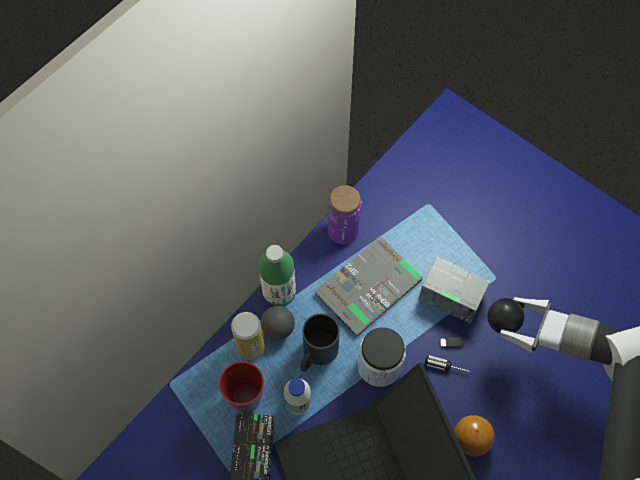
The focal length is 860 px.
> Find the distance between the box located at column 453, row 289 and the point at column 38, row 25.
2.15 m
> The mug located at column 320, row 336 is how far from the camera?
1.69 m
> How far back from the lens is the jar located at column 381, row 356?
1.56 m
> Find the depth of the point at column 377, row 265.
1.75 m
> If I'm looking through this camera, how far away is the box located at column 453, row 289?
1.66 m
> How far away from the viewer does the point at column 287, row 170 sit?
2.27 m
